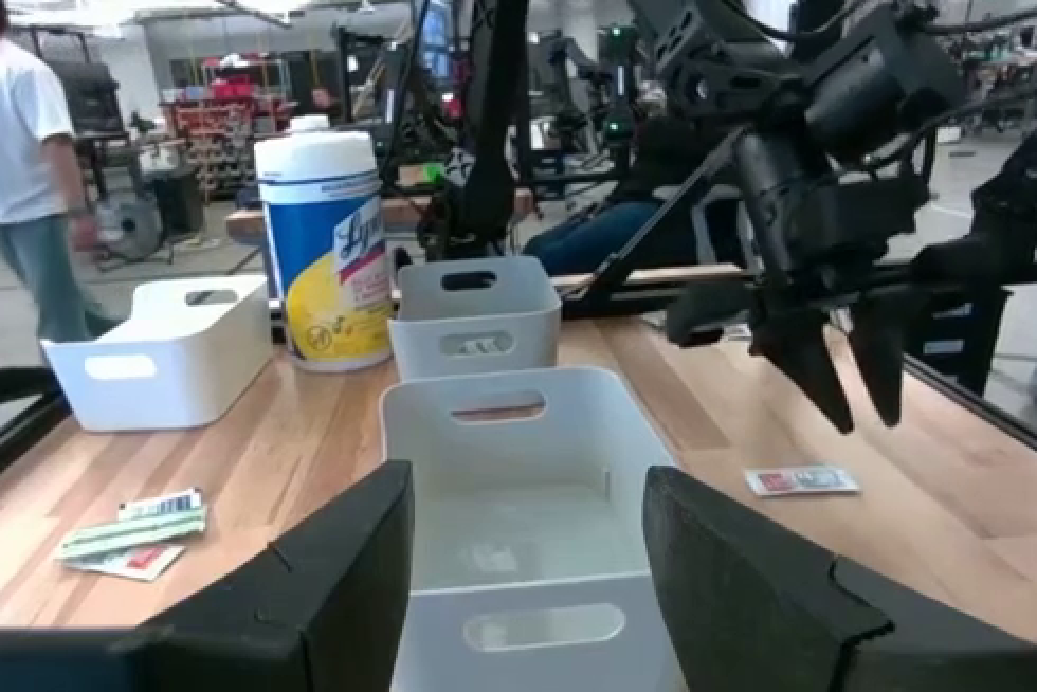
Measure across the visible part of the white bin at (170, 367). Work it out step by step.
Physical span ≈ 21.3 cm
Edges: (51, 365), (272, 345)
Span in pixels = sqrt((272 - 51)^2 + (365 - 345)^2) = 222 px
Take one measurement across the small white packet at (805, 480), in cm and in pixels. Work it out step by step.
Physical span ≈ 6.6 cm
Edges: (748, 483), (851, 478)
Span in pixels = sqrt((851 - 748)^2 + (483 - 478)^2) = 103 px
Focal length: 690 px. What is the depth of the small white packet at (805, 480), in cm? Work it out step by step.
Depth = focal length * physical span / span in pixels = 690 * 6.6 / 103 = 44.2 cm
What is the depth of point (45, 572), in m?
0.417
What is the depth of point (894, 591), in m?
0.067
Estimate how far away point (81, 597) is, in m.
0.392
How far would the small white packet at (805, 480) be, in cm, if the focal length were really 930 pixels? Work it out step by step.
Depth = focal length * physical span / span in pixels = 930 * 6.6 / 103 = 59.6 cm
